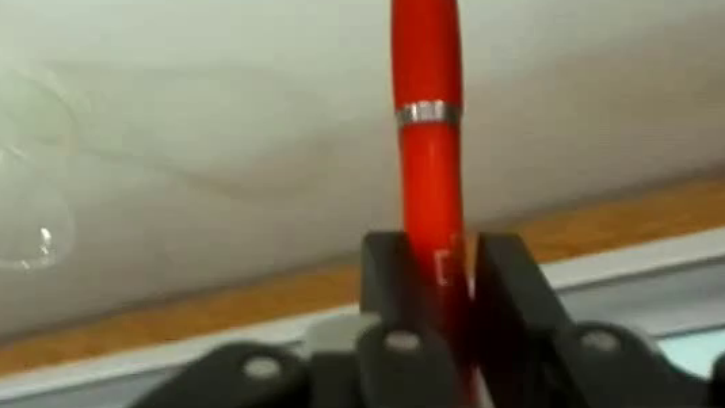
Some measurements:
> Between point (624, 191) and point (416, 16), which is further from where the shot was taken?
Point (624, 191), I'd say.
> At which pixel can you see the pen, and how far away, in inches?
(427, 39), 7 inches
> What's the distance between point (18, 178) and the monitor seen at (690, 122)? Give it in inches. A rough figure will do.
I can't spot any monitor.
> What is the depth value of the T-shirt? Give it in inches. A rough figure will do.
This photo doesn't show any T-shirt.
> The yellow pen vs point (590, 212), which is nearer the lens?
I don't see a yellow pen.
